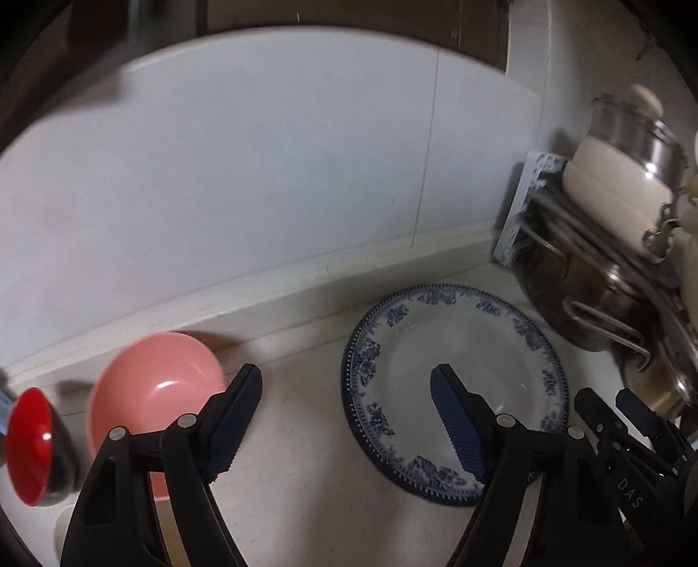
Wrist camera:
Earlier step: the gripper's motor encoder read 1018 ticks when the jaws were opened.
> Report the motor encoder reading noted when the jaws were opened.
The encoder reading was 1018 ticks.
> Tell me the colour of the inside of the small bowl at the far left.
The inside of the small bowl is red.
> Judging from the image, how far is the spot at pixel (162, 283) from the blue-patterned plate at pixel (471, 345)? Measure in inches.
10.8 inches.
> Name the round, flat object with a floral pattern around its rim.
a plate
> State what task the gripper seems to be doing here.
handling dishes on a counter
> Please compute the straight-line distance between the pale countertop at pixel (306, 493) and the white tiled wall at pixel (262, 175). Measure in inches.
8.4 inches.
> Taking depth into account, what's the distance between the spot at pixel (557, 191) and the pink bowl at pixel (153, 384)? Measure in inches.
17.0 inches.
